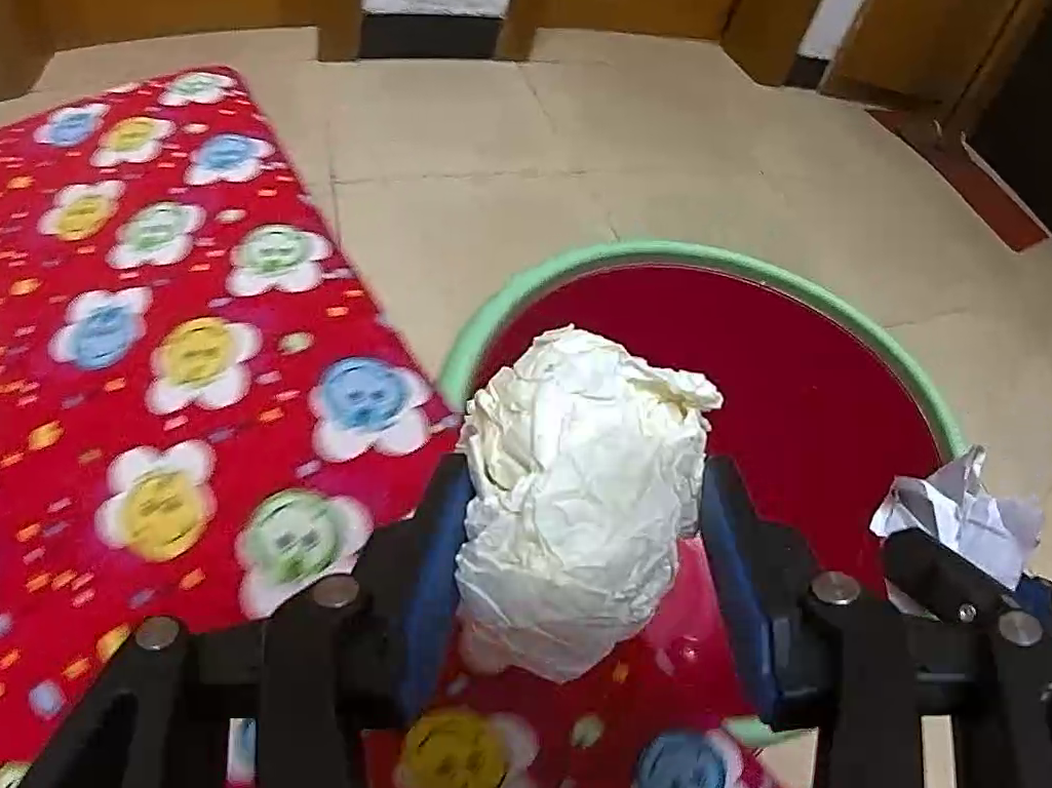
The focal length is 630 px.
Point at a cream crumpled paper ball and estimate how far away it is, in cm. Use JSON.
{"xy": [584, 483], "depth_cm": 9.9}
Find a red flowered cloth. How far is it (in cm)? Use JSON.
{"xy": [91, 268], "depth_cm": 18.5}
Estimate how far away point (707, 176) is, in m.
1.435
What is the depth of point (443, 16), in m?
1.377
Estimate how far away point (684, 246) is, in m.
0.325
